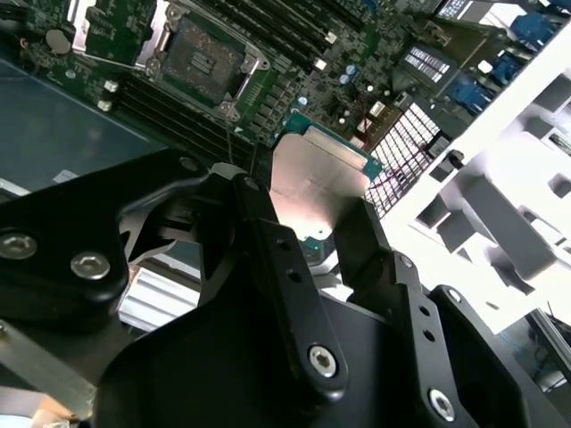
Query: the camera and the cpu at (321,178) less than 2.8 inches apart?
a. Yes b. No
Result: b
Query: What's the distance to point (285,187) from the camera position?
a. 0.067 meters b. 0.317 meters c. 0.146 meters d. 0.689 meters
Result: c
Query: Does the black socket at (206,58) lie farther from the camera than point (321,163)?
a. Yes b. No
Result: a
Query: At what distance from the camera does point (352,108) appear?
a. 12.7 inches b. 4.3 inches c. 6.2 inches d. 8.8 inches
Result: a
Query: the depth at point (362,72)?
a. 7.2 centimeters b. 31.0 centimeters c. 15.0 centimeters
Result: b
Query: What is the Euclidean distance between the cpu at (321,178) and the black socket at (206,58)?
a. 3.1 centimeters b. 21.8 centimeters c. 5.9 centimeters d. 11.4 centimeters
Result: b
